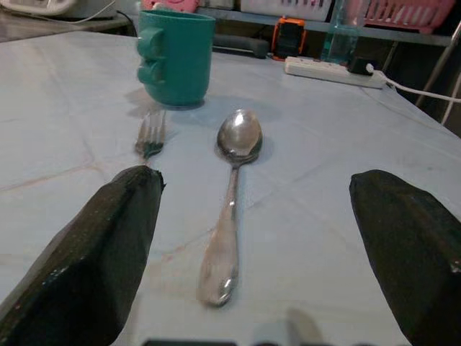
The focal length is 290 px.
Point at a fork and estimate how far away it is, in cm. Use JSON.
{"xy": [149, 132], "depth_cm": 26.7}
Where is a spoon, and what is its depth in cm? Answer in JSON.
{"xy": [232, 181], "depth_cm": 21.8}
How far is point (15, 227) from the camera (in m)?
0.157
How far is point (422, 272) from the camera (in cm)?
6.4
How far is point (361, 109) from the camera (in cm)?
41.6
